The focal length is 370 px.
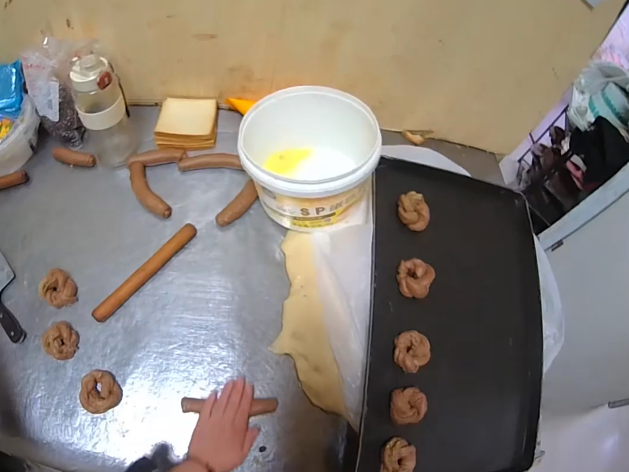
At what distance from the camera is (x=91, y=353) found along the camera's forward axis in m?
0.51

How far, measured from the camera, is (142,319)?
0.56 metres

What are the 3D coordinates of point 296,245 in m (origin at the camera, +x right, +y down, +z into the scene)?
(-0.032, 0.018, 0.669)

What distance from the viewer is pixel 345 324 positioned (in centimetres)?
57.2

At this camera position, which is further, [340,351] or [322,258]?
[322,258]

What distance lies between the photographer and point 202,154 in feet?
2.36

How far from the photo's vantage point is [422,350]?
1.871ft

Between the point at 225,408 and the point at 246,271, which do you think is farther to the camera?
the point at 246,271

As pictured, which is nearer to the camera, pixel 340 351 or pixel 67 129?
pixel 340 351

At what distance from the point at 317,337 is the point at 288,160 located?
34.6 centimetres

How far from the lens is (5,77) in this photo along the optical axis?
538 mm

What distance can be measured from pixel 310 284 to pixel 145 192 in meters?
0.36

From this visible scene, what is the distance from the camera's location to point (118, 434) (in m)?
0.47

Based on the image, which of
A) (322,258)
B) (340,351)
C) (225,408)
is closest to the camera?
(225,408)

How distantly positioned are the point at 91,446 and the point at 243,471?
0.848 ft

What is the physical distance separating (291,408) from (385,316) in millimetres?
219

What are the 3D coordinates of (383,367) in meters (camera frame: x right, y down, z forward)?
(0.120, 0.214, 0.569)

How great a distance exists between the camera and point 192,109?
28.82 inches

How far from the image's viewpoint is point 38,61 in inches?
20.09

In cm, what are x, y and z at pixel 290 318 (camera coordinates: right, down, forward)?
(-3.9, 14.1, 61.4)

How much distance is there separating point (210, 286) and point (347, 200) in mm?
277

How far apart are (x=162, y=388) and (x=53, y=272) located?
0.945 ft

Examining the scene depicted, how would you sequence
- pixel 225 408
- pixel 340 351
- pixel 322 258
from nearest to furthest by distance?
pixel 225 408 → pixel 340 351 → pixel 322 258
